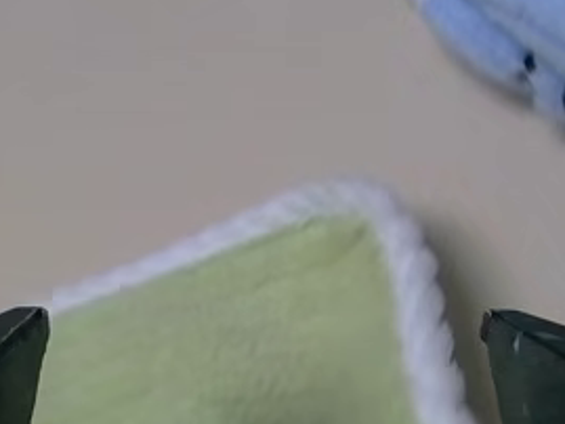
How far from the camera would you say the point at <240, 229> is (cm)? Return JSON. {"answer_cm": 20.9}
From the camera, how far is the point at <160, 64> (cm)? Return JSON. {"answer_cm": 31.0}
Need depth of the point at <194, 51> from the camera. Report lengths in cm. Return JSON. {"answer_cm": 30.5}
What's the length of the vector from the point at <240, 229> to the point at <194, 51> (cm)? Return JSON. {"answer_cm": 11.7}
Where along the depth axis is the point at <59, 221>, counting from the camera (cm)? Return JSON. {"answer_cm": 27.9}
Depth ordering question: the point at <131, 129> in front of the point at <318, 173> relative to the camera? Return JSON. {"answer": false}
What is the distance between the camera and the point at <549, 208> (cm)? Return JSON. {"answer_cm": 20.5}
